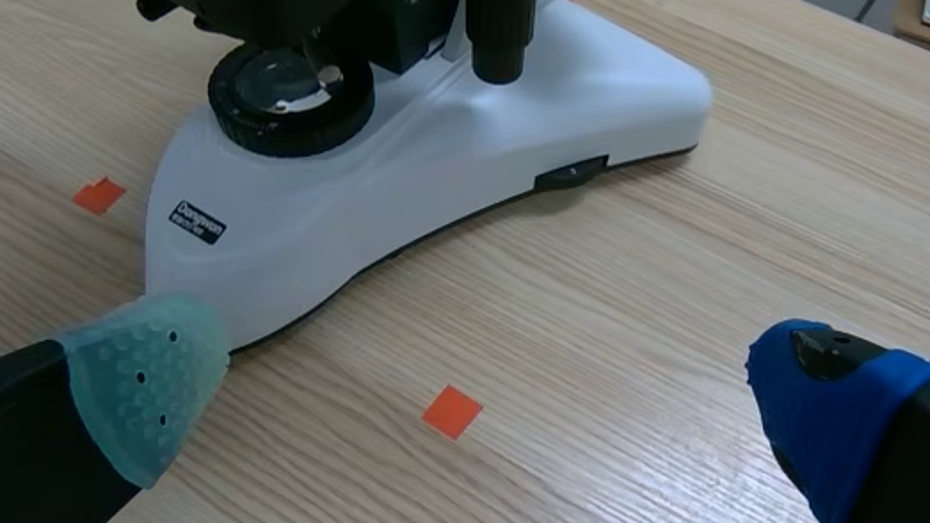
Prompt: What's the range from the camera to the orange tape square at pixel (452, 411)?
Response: 0.301 metres.

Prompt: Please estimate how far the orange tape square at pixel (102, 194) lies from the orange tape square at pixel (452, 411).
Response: 0.214 metres.

